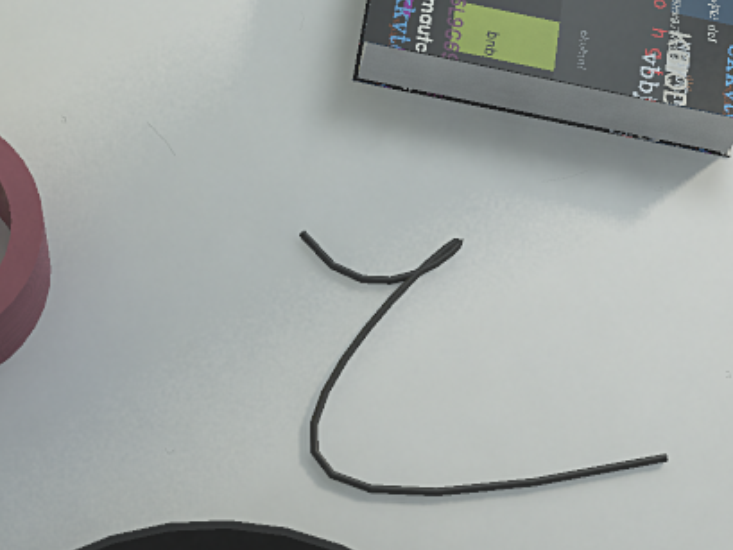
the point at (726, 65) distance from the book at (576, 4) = 3 in
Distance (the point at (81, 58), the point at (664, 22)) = 10 in
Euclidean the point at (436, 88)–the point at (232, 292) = 5 in
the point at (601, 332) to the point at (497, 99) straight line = 4 in
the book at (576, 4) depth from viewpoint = 25 in
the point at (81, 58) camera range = 24 in
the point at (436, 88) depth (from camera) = 25 in
